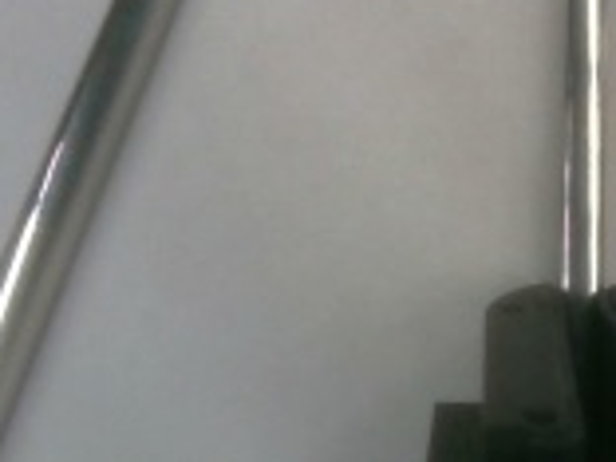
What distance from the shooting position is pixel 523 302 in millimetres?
91

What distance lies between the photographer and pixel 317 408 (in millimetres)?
115

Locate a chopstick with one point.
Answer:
[582, 61]

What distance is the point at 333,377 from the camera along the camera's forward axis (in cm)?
11.4

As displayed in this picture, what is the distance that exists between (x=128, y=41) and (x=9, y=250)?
1.25 inches

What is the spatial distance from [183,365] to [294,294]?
1.8cm

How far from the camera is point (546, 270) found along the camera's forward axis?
107 millimetres

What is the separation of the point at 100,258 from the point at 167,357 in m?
0.016

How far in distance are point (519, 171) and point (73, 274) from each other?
60 millimetres

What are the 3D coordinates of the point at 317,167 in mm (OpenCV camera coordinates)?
(2, -8, 115)

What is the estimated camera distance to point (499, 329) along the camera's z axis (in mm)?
85

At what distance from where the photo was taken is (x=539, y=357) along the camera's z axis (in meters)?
0.077

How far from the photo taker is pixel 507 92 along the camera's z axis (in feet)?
0.356

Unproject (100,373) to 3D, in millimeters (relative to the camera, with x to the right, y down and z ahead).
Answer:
(-27, 19, 122)

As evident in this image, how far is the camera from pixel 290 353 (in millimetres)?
116
